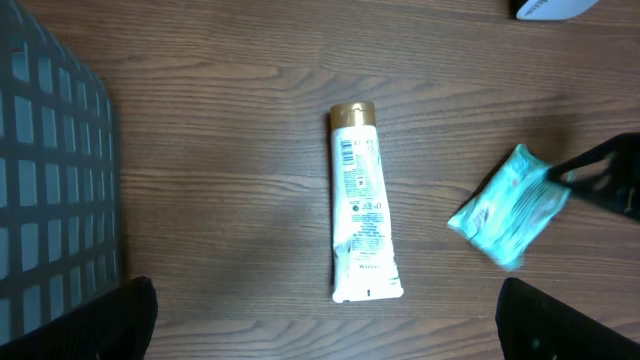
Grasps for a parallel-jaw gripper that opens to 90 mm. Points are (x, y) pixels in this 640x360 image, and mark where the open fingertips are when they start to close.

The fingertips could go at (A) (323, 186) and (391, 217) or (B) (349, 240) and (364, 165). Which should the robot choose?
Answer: A

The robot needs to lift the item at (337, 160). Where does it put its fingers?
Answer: [[323, 205], [389, 199]]

